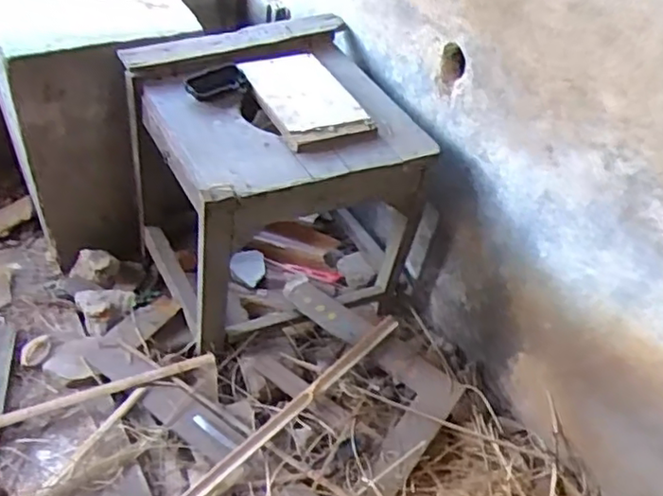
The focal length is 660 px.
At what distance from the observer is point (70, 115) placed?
1245mm

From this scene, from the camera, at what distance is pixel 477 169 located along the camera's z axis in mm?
1112

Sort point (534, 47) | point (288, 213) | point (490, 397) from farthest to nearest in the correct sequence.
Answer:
point (490, 397), point (288, 213), point (534, 47)

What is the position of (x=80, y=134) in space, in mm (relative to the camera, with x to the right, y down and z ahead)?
(-482, -218, 1271)

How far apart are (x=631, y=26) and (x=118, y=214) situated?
39.46 inches

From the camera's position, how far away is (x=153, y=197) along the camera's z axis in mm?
1352

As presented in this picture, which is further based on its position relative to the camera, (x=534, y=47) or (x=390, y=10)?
(x=390, y=10)

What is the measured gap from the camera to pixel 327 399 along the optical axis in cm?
119.8

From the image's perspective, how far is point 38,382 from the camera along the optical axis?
1.178 meters

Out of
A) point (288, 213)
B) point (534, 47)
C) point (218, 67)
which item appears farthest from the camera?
point (218, 67)

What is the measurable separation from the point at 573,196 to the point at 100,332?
0.864m

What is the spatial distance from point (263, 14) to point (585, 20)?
92.7 cm

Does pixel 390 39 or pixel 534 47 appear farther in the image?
pixel 390 39

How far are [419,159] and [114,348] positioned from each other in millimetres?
646

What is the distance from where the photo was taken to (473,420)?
1200 millimetres

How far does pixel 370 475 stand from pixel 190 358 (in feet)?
1.263

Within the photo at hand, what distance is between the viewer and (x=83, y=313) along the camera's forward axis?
1291 mm

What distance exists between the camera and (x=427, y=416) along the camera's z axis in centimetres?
119.1

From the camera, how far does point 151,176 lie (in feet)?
4.314

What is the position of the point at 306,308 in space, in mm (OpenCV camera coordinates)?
(-48, 118, 1297)

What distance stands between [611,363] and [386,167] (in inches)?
18.24

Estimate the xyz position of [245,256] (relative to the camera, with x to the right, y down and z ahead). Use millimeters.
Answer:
(-191, 20, 1464)

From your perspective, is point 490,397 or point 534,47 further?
point 490,397
